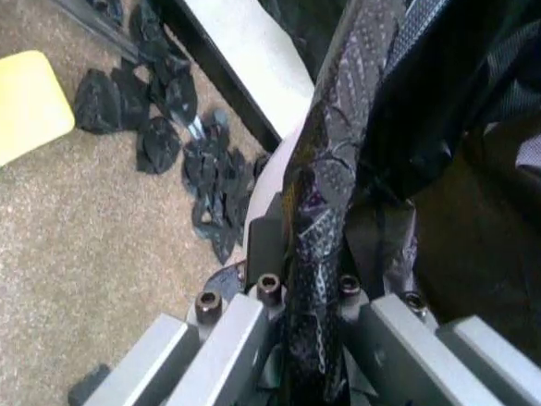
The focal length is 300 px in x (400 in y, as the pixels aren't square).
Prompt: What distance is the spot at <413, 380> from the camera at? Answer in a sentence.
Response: From the viewpoint of this photo, the spot at <413, 380> is 68 mm away.

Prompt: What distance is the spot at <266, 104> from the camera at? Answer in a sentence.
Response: From the viewpoint of this photo, the spot at <266, 104> is 543 mm away.

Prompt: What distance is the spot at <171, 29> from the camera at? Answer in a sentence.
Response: From the viewpoint of this photo, the spot at <171, 29> is 451 mm away.

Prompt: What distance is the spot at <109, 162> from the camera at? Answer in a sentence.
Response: From the viewpoint of this photo, the spot at <109, 162> is 389 mm away.

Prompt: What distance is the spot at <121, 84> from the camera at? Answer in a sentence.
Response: From the viewpoint of this photo, the spot at <121, 84> is 396 mm away.

